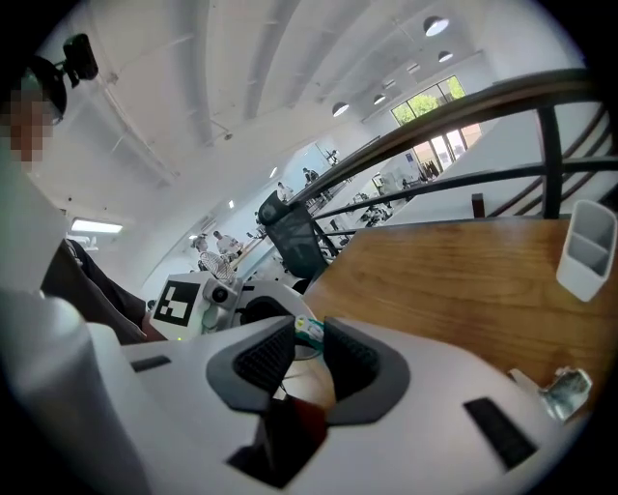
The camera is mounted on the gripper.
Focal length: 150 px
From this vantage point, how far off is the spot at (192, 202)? Roughly 3.336 m
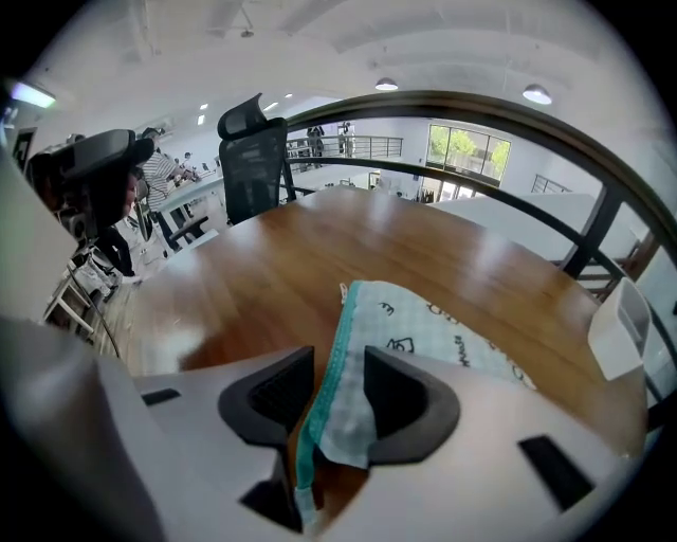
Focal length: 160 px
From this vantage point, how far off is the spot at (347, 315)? Roughly 0.148 m
